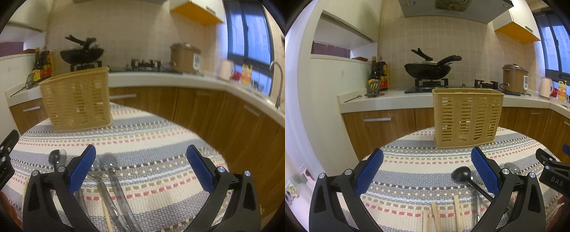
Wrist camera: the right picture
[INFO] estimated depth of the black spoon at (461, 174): 18 cm
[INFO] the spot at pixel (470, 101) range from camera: 23 cm
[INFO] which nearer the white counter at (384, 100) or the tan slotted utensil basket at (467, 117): the tan slotted utensil basket
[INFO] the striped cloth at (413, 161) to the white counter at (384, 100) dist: 29 cm
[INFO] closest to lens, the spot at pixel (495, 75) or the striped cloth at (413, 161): the striped cloth at (413, 161)
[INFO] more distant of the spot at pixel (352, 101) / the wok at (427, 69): the wok at (427, 69)
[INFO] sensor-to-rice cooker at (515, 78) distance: 66 cm
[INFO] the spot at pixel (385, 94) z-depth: 56 cm
